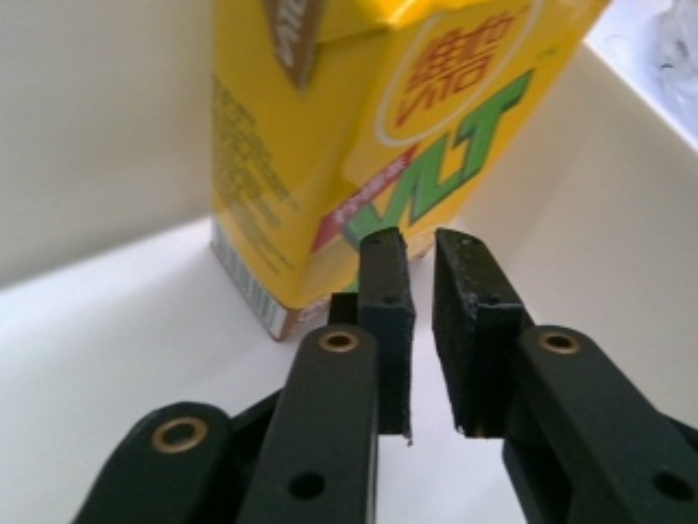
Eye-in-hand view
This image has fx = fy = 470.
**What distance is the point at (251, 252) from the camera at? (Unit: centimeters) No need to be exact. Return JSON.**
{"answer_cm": 12}

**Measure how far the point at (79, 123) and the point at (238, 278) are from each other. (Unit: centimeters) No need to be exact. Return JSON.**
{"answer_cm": 6}

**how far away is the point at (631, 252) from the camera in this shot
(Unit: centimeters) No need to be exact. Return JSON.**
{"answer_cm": 13}

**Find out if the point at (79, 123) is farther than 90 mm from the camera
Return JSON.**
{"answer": true}

